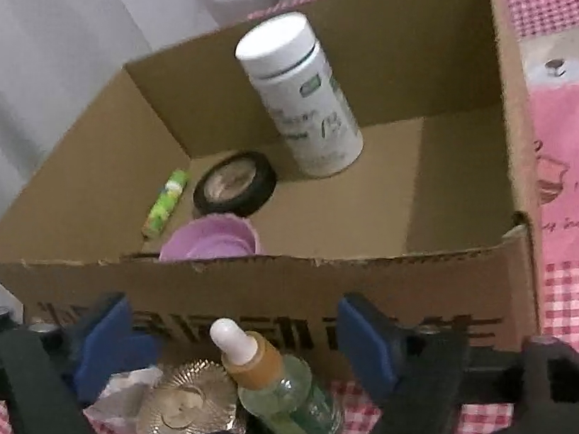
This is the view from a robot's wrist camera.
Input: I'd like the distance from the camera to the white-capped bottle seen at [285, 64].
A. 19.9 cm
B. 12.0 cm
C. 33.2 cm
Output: C
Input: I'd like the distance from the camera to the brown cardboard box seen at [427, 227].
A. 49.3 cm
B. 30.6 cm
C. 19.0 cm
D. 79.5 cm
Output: B
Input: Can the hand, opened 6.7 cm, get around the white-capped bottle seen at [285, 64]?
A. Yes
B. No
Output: A
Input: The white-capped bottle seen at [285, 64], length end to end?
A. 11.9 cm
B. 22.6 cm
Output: A
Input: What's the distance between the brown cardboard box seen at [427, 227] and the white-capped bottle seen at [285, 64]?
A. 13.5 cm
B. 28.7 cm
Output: A
